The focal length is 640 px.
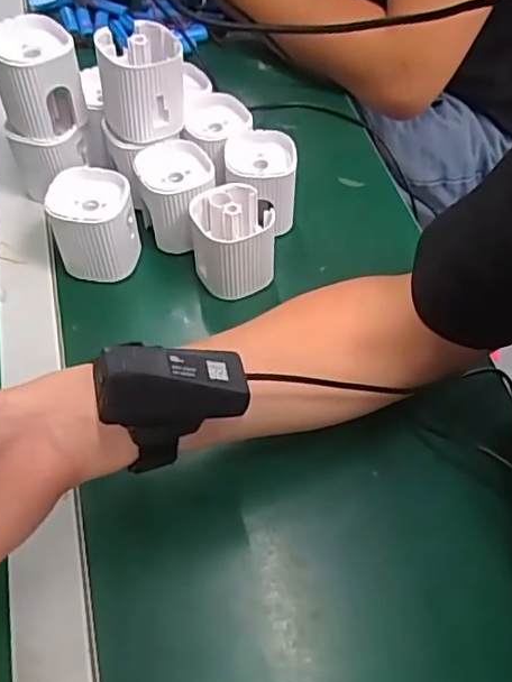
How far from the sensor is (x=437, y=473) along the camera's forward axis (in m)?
0.41

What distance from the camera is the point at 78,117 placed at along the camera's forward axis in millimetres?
518

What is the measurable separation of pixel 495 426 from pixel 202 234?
0.24 metres

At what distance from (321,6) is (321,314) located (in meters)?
0.42

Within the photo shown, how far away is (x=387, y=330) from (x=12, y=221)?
0.33 m

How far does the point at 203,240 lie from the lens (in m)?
0.46

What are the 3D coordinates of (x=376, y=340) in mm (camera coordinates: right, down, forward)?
(72, 0, 370)

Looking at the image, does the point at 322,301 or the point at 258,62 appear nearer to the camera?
the point at 322,301

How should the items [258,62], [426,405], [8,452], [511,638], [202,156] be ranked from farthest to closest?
[258,62], [202,156], [426,405], [511,638], [8,452]

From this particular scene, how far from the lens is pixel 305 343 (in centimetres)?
36.8

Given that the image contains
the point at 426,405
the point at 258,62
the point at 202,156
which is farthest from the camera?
the point at 258,62

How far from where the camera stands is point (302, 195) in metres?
0.56

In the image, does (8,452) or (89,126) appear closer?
(8,452)

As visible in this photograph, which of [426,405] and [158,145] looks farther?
[158,145]

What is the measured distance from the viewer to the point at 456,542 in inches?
15.58

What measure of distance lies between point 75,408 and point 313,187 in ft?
1.12

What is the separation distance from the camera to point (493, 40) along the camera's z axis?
0.72 metres

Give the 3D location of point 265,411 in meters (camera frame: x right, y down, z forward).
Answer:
(0.006, 0.039, 0.351)

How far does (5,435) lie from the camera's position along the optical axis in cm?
29.8

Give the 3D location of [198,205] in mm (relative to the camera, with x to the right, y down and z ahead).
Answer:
(-40, -97, 470)

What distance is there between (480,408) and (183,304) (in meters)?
0.25

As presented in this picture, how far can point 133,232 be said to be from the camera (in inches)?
19.50
